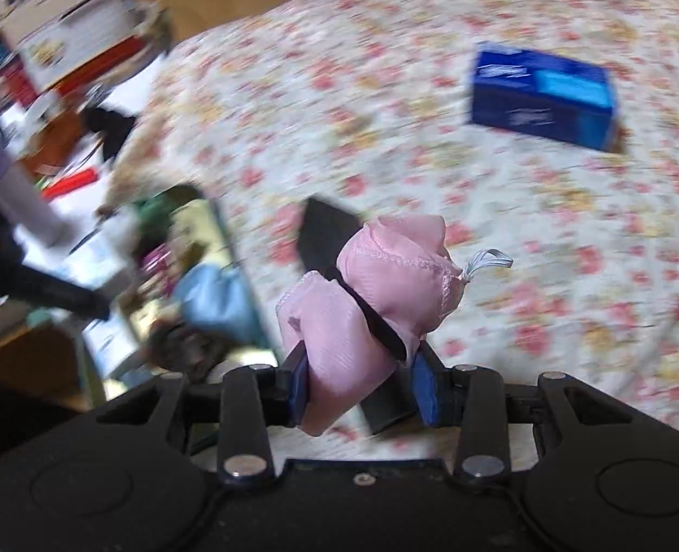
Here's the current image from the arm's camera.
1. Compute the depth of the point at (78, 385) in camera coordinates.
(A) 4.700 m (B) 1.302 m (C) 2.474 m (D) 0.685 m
D
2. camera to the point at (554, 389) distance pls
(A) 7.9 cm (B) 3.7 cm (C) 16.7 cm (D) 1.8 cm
A
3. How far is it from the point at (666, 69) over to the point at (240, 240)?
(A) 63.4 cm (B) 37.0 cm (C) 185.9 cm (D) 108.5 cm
A
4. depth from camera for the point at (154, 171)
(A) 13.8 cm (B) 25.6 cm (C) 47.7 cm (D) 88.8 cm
C
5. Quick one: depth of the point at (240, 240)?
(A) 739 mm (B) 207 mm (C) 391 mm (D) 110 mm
C
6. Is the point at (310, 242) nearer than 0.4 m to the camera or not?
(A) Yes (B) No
A
